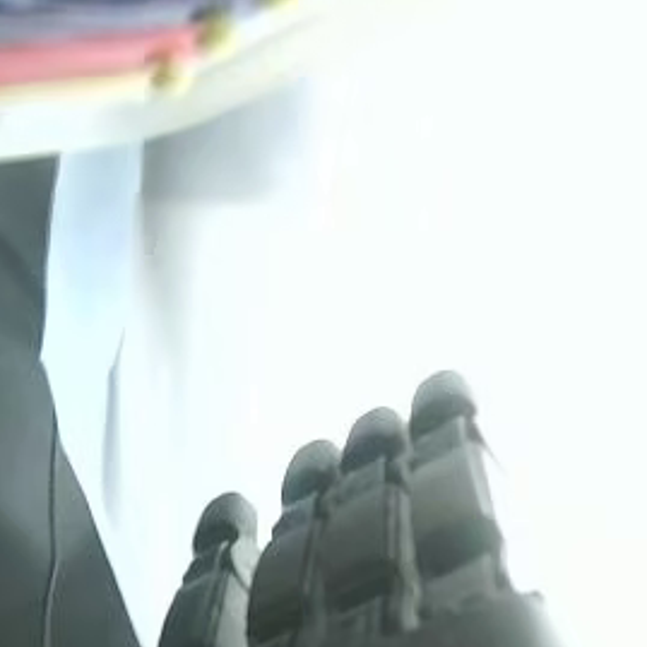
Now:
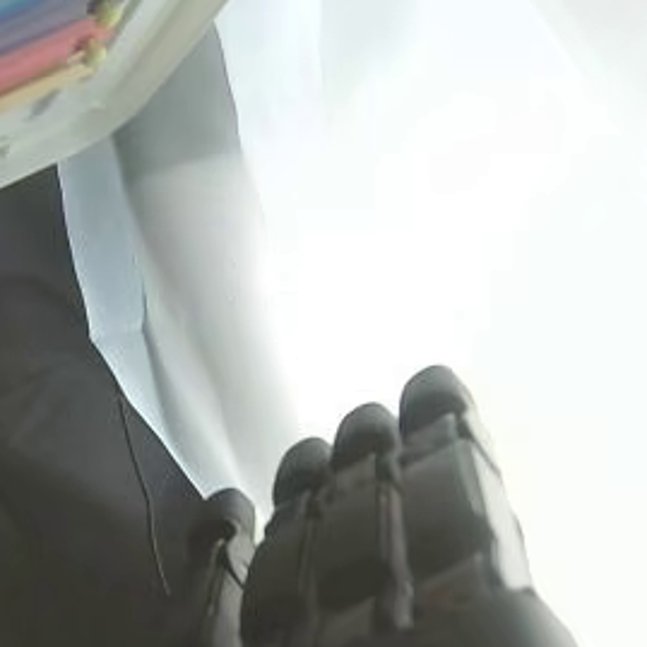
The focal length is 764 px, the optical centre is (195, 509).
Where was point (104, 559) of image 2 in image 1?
out of view
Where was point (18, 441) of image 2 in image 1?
out of view
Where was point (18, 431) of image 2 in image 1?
out of view
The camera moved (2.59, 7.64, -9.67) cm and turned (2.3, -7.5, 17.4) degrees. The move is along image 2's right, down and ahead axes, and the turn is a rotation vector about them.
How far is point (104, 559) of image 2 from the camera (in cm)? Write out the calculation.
In image 1: out of view, so can't triangulate
Estimated depth: about 74.7 cm
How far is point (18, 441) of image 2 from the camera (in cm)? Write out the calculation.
In image 1: out of view, so can't triangulate
Estimated depth: about 75.0 cm
